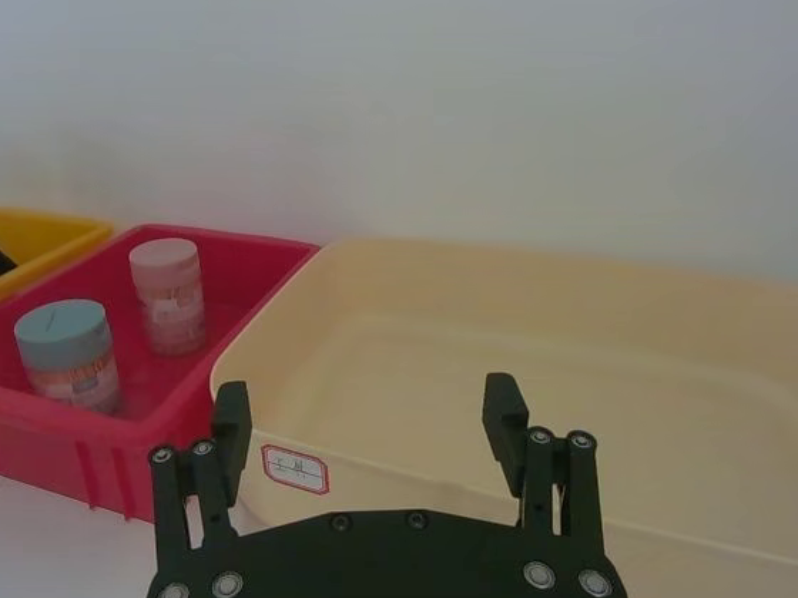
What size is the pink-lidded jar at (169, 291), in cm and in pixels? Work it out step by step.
Actual span ≈ 8.9 cm
Opposite edges: (161, 240), (179, 354)
Apparent span = sqrt((179 - 161)^2 + (354 - 240)^2) = 115 px
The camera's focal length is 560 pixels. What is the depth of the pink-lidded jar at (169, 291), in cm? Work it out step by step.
Depth = focal length * actual span / apparent span = 560 * 8.9 / 115 = 43.3 cm
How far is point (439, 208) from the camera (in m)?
0.440
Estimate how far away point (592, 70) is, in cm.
37.1
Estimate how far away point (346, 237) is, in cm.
47.3
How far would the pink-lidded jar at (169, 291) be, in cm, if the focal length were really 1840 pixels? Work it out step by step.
Depth = focal length * actual span / apparent span = 1840 * 8.9 / 115 = 142.4 cm
